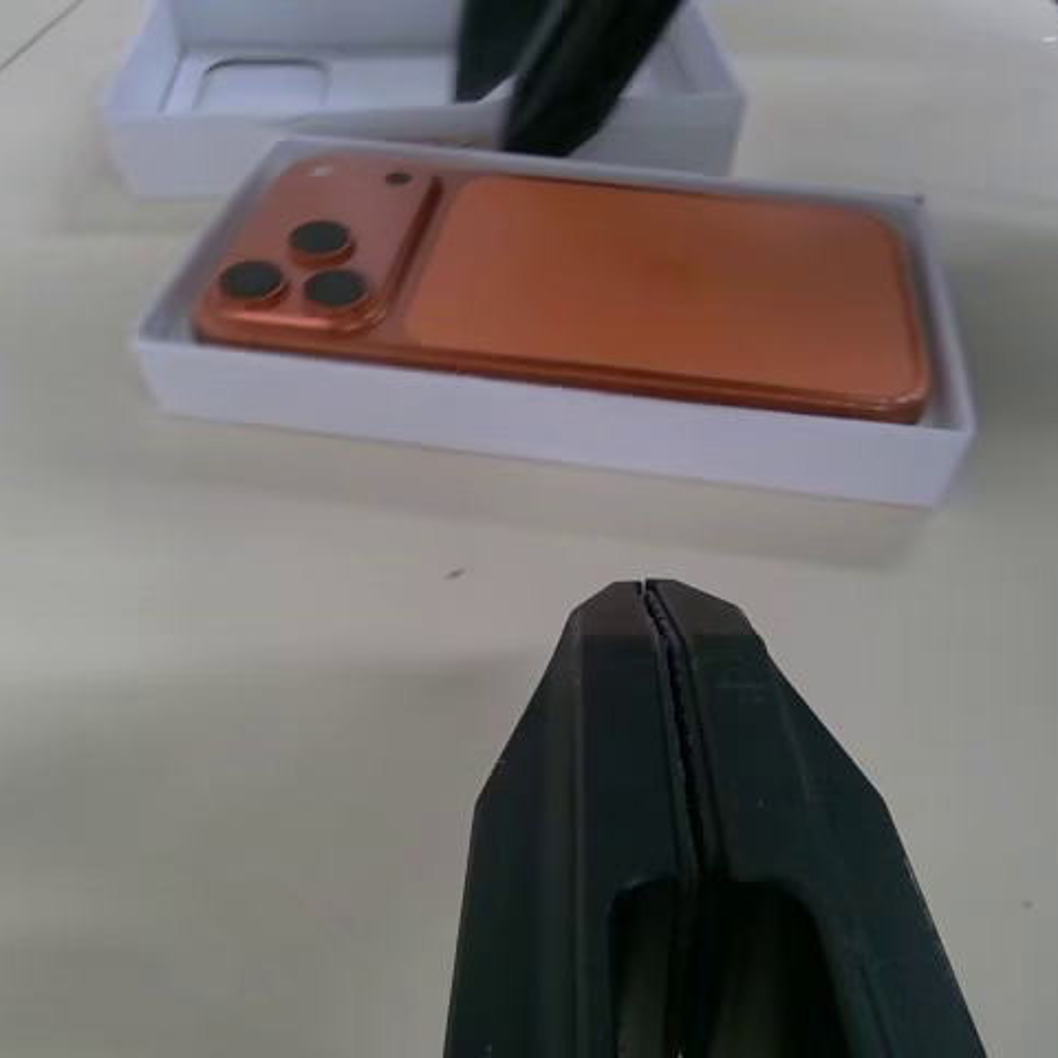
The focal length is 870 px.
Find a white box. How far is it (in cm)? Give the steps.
Location: (770, 450)
Endpoints: (178, 269), (962, 356)
Span in the image = √((962 − 178)² + (356 − 269)²) = 789 px
Real span ≈ 16.4 cm
Distance from the camera = focal length × real span ÷ span in the image = 870 × 16.4 ÷ 789 = 18.1 cm
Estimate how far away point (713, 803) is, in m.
0.061
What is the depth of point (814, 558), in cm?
15.8
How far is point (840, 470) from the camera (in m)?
0.165
